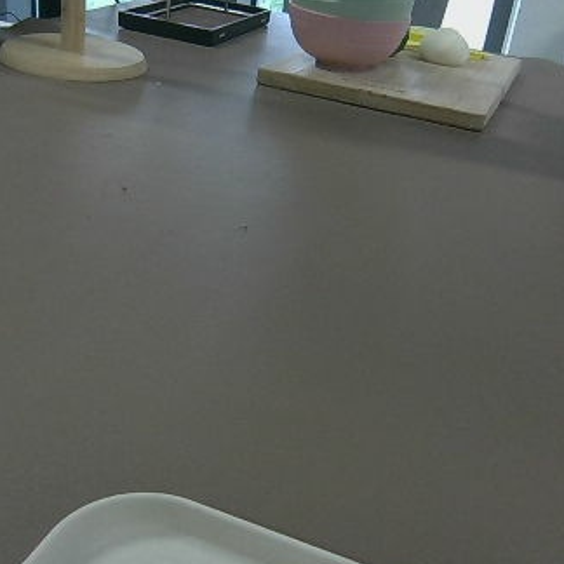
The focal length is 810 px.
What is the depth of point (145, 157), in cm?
60.3
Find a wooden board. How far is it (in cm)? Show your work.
Location: (462, 98)
Endpoints: (263, 83), (504, 93)
Apparent size = √((504 − 263)² + (93 − 83)²) = 241 px
Real size ≈ 25.7 cm
Distance = focal length × real size ÷ apparent size = 810 × 25.7 ÷ 241 = 86.4 cm
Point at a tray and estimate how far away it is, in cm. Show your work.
Location: (199, 20)
Endpoints: (132, 7), (248, 29)
Apparent size = √((248 − 132)² + (29 − 7)²) = 118 px
Real size ≈ 14.8 cm
Distance = focal length × real size ÷ apparent size = 810 × 14.8 ÷ 118 = 101.6 cm
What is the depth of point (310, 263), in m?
0.478
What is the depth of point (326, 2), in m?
0.811
